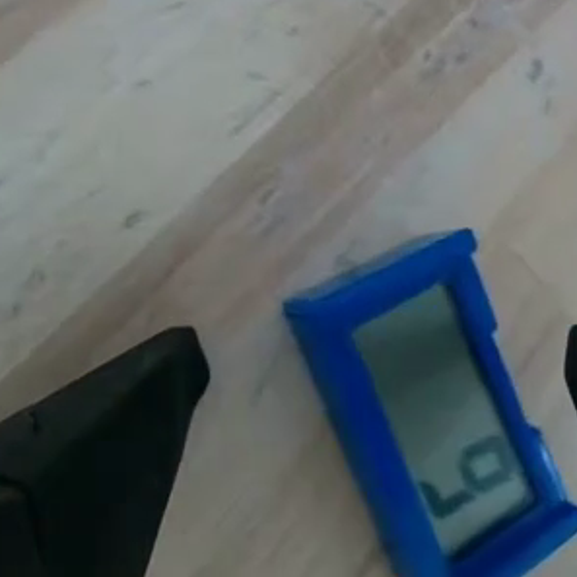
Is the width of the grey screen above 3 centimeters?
no

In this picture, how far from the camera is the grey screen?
10.9 centimeters

